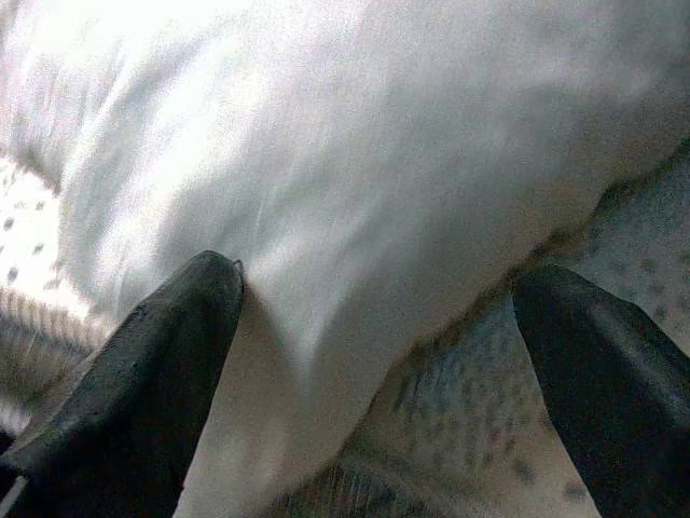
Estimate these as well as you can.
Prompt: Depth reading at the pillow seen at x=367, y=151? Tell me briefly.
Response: 9.5 cm.

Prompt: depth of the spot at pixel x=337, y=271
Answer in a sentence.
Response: I'd say 9.5 cm.

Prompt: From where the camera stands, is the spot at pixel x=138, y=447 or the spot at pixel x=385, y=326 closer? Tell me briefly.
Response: Looks like the spot at pixel x=138, y=447.

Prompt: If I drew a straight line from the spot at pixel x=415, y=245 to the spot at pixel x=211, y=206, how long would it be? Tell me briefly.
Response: Approximately 4.7 cm.

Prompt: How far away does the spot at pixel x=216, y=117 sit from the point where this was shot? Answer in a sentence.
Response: Its depth is about 10.3 cm.

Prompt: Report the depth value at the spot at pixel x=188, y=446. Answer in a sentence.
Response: It's roughly 7.6 cm from the lens.

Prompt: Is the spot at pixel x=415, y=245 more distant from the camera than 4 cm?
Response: Yes

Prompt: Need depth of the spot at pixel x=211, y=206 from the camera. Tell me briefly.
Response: 10.0 cm from the camera.

